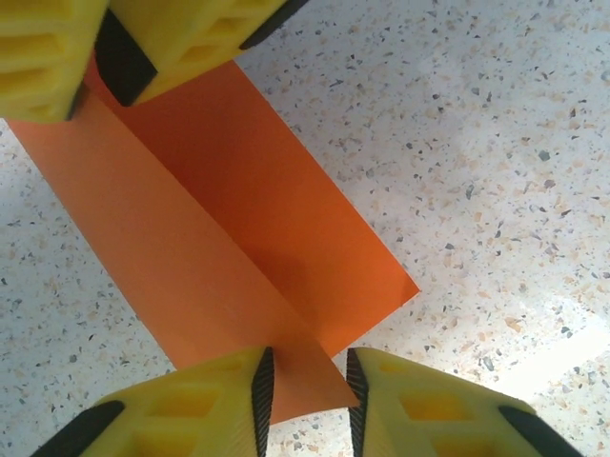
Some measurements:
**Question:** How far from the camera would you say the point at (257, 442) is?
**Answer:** 0.084m

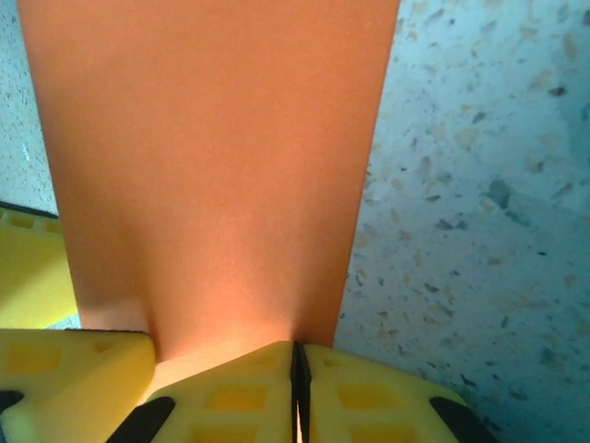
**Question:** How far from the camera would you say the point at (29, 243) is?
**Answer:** 0.124m

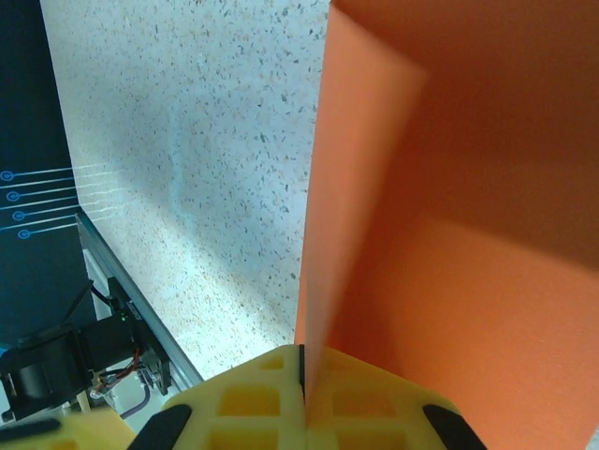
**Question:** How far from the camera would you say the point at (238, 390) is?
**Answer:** 0.070m

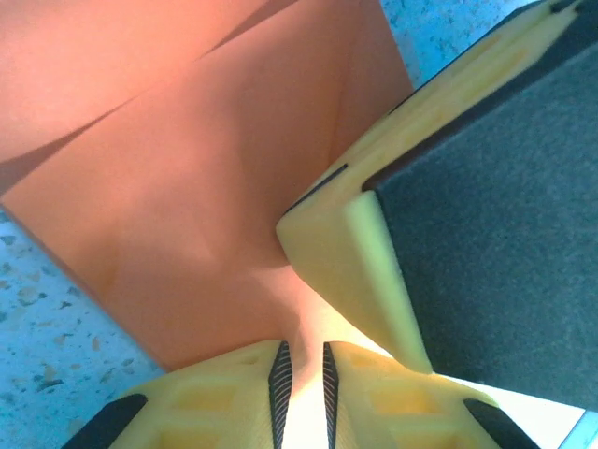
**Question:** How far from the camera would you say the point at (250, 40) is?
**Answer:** 0.078m

